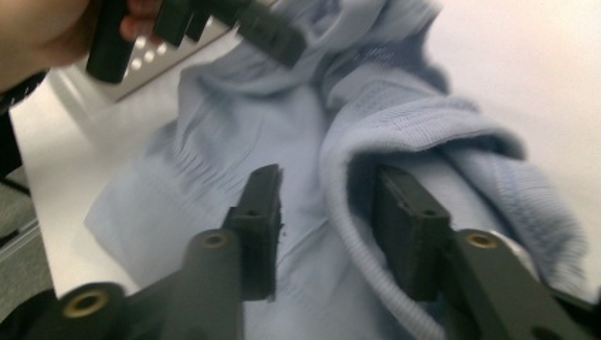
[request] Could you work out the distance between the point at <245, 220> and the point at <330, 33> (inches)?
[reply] Approx. 5.5 inches
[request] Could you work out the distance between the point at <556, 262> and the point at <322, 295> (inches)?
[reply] Approx. 4.0 inches
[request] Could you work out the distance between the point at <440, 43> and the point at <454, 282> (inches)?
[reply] Approx. 10.0 inches
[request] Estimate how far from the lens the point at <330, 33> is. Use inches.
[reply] Approx. 6.9 inches
